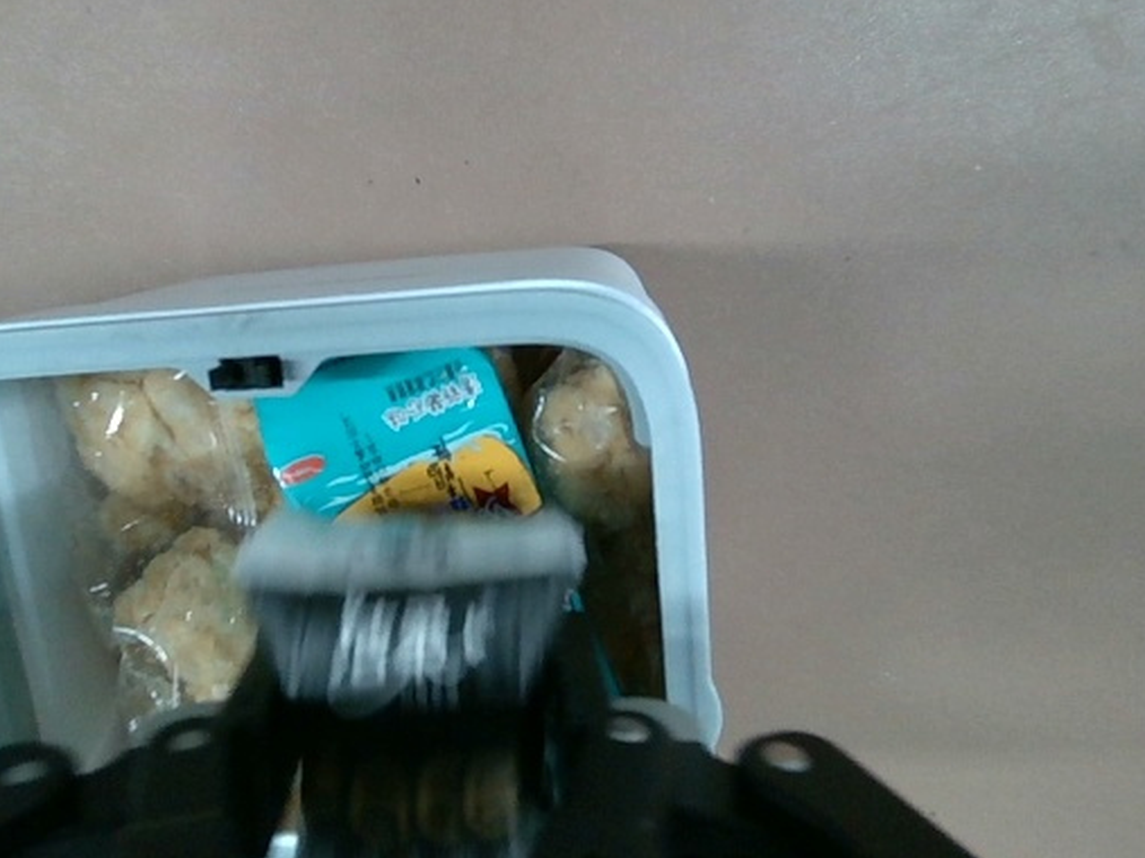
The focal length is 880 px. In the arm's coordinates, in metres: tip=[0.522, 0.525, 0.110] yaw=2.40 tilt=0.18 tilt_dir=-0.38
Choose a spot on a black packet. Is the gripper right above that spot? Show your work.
Black packet: at (407, 606)
Spot straight below the gripper: (429, 655)
Gap right in the picture ≈ 0.003 m
Gap up in the picture ≈ 0.023 m
Picture right, in the arm's axes = (cos(yaw), sin(yaw)) = (cos(2.40), sin(2.40)) = (-0.737, 0.675)
Picture up, in the arm's axes = (-sin(yaw), cos(yaw)) = (-0.675, -0.737)
Move = gap right · picture right + gap up · picture up = 0.003 · (-0.737, 0.675) + 0.023 · (-0.675, -0.737) = (-0.018, -0.015) m
Target = tip + move = (0.522, 0.525) + (-0.018, -0.015) = (0.504, 0.510) m
Length of the move = √((-0.018)² + (-0.015)²) = 0.023 m
Lined up (within 0.02 m)? 0.023 ≥ 0.02, so no
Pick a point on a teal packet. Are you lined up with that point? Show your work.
Teal packet: at (412, 434)
Spot straight below the gripper: (429, 655)
Gap right in the picture ≈ -0.002 m
Gap up in the picture ≈ 0.043 m
Picture right, in the arm's axes = (cos(yaw), sin(yaw)) = (cos(2.40), sin(2.40)) = (-0.737, 0.675)
Picture up, in the arm's axes = (-sin(yaw), cos(yaw)) = (-0.675, -0.737)
Move = gap right · picture right + gap up · picture up = -0.002 · (-0.737, 0.675) + 0.043 · (-0.675, -0.737) = (-0.028, -0.033) m
Target = tip + move = (0.522, 0.525) + (-0.028, -0.033) = (0.494, 0.492) m
Length of the move = √((-0.028)² + (-0.033)²) = 0.043 m
Lined up (within 0.02 m)? 0.043 ≥ 0.02, so no
